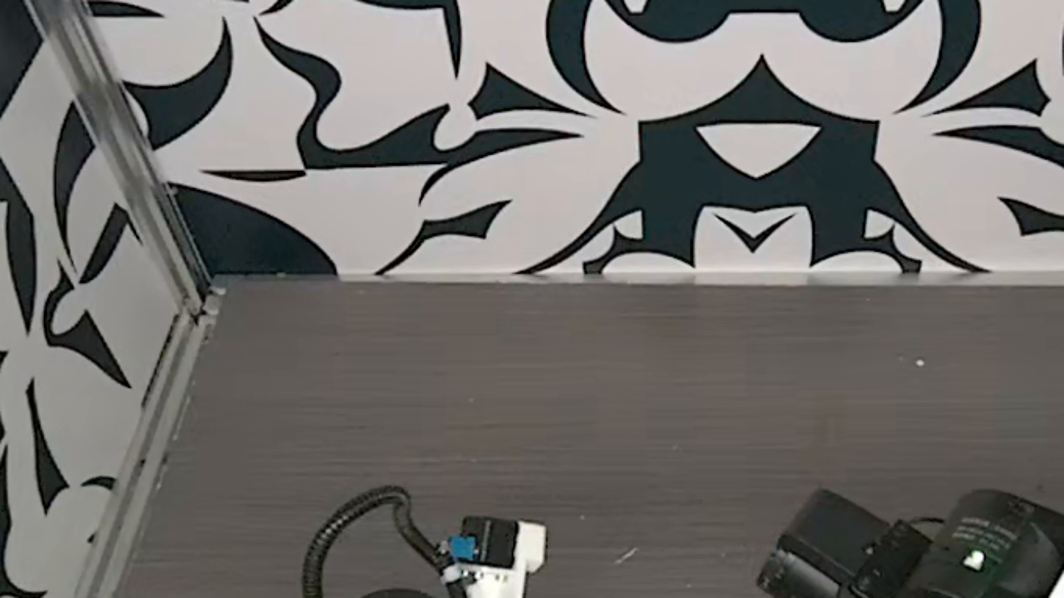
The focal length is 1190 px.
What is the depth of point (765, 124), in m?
1.128
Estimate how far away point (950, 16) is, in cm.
104.0
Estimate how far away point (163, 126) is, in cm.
112.5
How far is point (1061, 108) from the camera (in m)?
1.124
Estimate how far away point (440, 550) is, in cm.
73.0
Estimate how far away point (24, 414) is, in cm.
99.2
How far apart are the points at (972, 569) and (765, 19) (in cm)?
66.4
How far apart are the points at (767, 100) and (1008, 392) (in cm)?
37.0
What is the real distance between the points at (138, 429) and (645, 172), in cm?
56.3
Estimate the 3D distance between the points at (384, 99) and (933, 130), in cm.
51.6
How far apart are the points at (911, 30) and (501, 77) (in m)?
0.374
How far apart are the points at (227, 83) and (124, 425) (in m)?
0.352
